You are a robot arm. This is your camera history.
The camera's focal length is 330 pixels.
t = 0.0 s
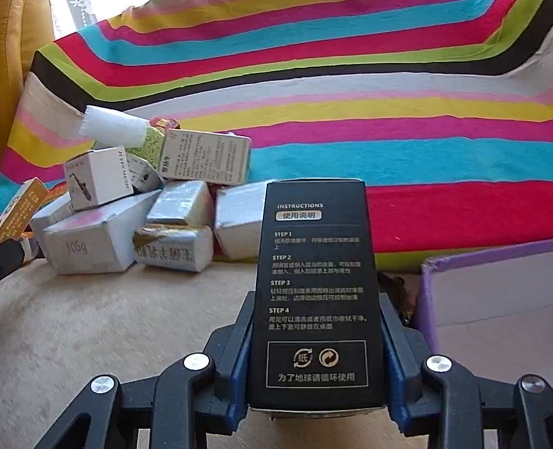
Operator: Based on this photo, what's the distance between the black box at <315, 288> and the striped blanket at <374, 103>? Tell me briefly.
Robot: approx 30.5 centimetres
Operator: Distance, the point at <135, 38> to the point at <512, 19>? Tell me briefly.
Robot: Looks like 71.4 centimetres.
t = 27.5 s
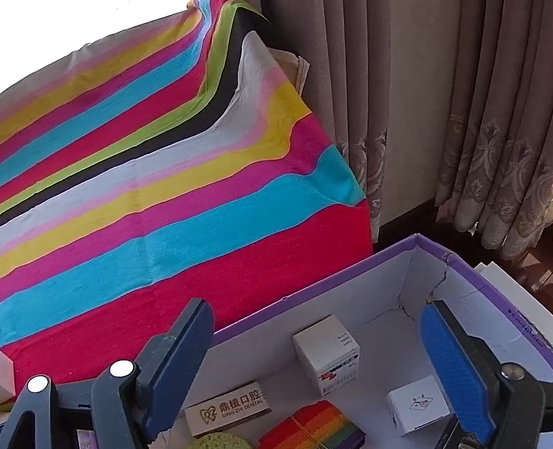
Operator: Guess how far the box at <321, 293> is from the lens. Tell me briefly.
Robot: The camera is 23.6 centimetres from the box at <321, 293>.
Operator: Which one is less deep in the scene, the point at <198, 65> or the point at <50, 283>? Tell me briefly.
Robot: Closer: the point at <50, 283>
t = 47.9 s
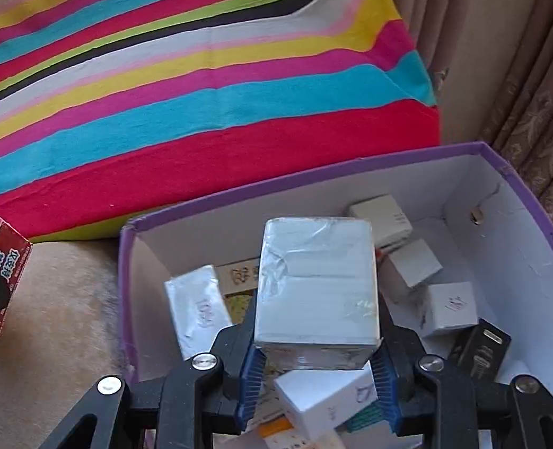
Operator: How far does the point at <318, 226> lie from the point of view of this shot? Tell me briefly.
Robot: It's roughly 9.7 centimetres from the lens.
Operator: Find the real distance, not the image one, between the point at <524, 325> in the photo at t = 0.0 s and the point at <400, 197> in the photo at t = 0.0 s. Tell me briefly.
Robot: Roughly 17.6 centimetres in a straight line.
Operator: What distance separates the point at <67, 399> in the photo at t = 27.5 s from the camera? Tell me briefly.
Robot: About 6.2 centimetres.
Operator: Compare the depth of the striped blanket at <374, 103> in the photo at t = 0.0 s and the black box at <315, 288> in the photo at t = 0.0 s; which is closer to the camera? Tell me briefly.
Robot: The black box, by the look of it.
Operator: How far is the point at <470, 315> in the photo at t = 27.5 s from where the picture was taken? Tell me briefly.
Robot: Somewhere near 22.5 centimetres.
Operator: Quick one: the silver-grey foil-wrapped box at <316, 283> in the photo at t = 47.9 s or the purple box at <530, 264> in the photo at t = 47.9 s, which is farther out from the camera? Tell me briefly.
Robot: The purple box is farther.
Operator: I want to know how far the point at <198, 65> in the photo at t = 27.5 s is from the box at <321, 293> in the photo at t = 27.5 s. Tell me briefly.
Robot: Around 42.8 centimetres, point to point.
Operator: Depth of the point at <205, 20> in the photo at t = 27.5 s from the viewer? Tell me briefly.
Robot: About 47.0 centimetres from the camera.
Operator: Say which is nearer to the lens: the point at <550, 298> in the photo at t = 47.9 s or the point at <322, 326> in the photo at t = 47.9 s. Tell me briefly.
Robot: The point at <322, 326> in the photo at t = 47.9 s, it seems.
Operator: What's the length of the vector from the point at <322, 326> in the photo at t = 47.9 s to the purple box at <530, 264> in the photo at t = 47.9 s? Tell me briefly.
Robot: Close to 23.8 centimetres.
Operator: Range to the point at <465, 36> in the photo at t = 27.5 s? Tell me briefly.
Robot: The point at <465, 36> in the photo at t = 27.5 s sits about 59.2 centimetres away.
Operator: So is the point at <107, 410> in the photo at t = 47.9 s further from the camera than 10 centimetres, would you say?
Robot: No
